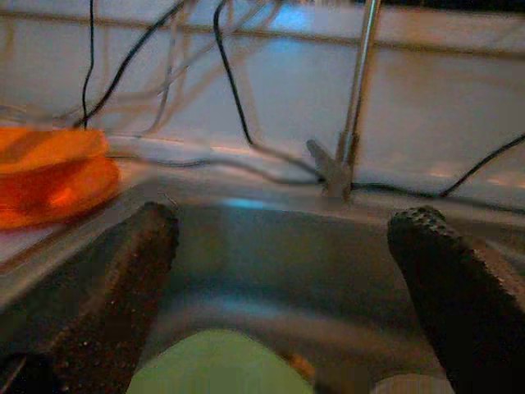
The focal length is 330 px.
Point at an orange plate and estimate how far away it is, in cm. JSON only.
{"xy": [83, 184], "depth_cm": 37.7}
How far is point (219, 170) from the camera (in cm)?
50.1
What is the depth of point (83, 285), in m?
0.060
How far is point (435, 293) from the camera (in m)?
0.079
